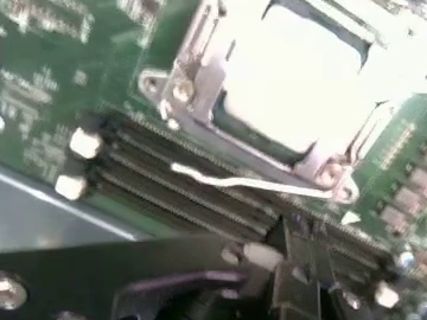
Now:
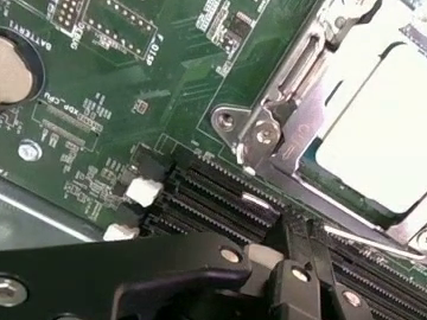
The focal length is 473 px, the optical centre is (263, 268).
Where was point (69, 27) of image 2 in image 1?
[16, 14]
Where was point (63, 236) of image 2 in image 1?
[26, 197]
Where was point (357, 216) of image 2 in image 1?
[266, 158]
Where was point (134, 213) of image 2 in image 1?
[79, 164]
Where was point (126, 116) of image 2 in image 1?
[69, 86]
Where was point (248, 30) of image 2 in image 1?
[157, 7]
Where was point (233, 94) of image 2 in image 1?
[153, 61]
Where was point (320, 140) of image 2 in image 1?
[225, 92]
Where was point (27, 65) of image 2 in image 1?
out of view
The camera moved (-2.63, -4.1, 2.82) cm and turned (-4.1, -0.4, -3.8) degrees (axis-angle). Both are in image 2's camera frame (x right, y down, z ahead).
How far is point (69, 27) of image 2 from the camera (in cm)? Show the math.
Match in image 1: (16, 14)
Lens distortion: small
Corrected for the turn = (16, 14) rotated by (4.1, 0.4, 3.8) degrees = (29, -47)
Disparity in y = -47 − 27 = -74 px
Pixels from centre = -47 − 268 = -315 px
Depth = (focal length × move down − pixels from centre × move ahead) / disparity = (473 × (-4.1) − (-315) × 2.82) / (-74) = (-1939.3 − (-888.3)) / (-74) = -1051 / (-74) = 14.2 cm
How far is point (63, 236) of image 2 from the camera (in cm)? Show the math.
Match in image 1: (26, 197)
Lens distortion: small
Corrected for the turn = (26, 197) rotated by (4.1, 0.4, 3.8) degrees = (33, 147)
Disparity in y = 147 − 236 = -89 px
Pixels from centre = 147 − 268 = -121 px
Depth = (focal length × move down − pixels from centre × move ahead) / disparity = (473 × (-4.1) − (-121) × 2.82) / (-89) = (-1939.3 − (-341.22)) / (-89) = -1598.08 / (-89) = 18.0 cm
